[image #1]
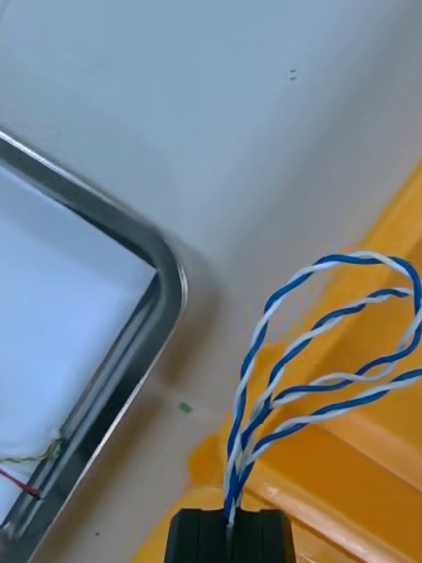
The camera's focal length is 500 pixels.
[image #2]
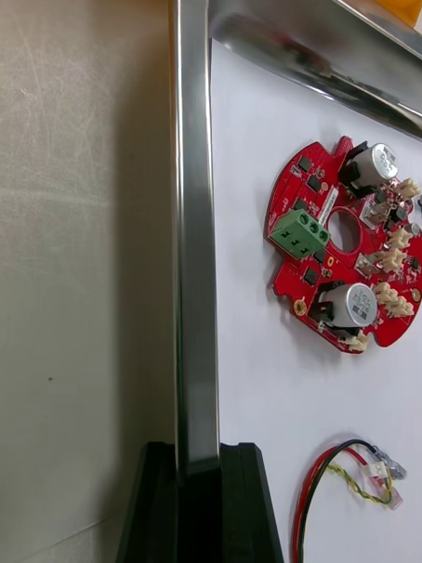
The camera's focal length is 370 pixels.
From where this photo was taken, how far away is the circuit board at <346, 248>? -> The distance between the camera and the circuit board at <346, 248> comes out to 173 millimeters.
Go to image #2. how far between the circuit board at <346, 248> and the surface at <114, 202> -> Straight-line distance, the circuit board at <346, 248> to the surface at <114, 202>: 111 millimeters.
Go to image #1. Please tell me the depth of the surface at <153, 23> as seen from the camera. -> Measured from the camera, the surface at <153, 23> is 244 millimeters away.
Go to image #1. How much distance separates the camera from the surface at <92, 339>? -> Looking through the camera, the surface at <92, 339> is about 287 millimeters away.
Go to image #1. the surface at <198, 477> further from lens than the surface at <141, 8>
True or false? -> True
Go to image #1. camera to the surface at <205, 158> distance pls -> The range from the camera to the surface at <205, 158> is 258 millimeters.
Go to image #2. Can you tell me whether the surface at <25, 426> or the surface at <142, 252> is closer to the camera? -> In the depth comparison of the surface at <25, 426> and the surface at <142, 252>, the closer one is the surface at <25, 426>.
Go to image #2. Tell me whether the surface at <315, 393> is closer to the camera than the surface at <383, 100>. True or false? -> True
